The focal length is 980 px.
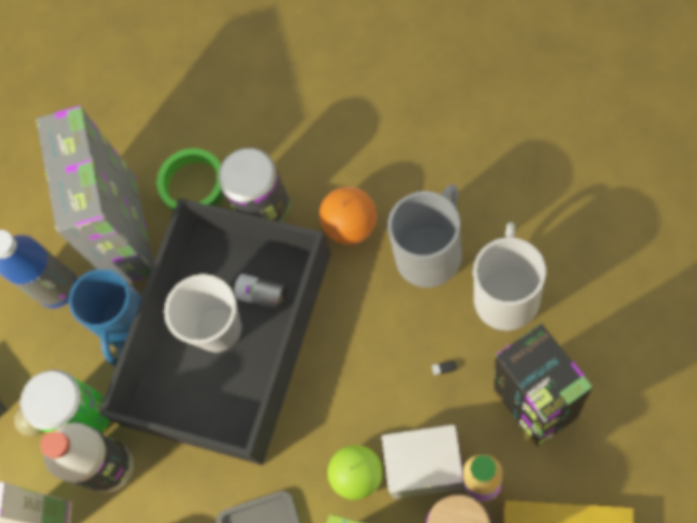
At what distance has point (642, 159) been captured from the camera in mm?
1321

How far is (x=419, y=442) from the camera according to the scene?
1.163 meters

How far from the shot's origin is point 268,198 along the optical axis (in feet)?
4.186

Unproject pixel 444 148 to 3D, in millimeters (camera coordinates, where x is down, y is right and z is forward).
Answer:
(-156, 133, 1366)

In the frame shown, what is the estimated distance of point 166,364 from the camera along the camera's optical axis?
4.277 feet

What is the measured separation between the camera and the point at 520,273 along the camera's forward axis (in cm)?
128.3

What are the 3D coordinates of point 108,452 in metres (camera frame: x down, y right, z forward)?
(0.231, -0.291, 1.182)

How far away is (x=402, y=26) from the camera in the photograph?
1443 mm

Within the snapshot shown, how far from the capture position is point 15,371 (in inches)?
52.43

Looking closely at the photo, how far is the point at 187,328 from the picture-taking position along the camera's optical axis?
1282 mm
